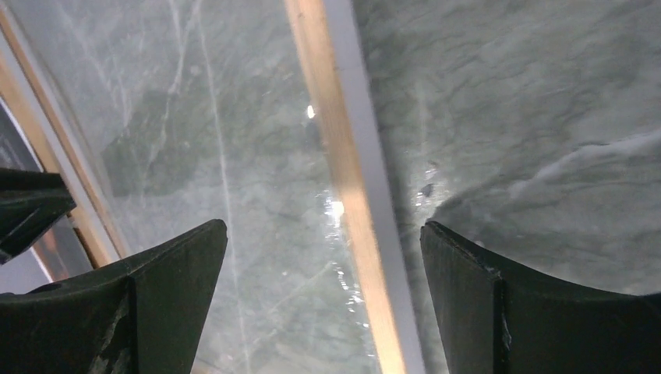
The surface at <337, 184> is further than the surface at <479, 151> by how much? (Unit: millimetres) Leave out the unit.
43
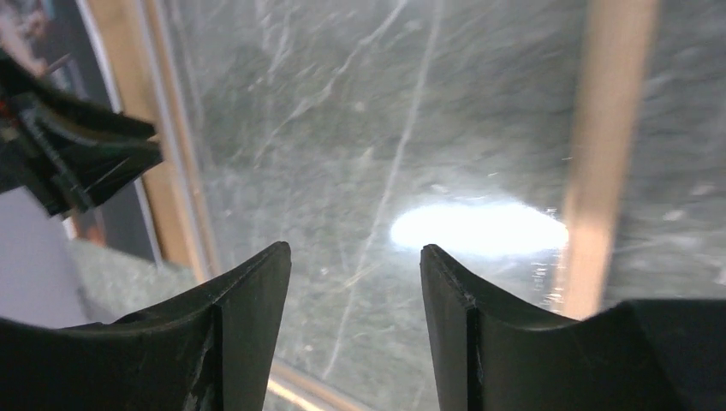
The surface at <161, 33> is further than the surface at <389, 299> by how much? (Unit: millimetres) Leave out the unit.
41
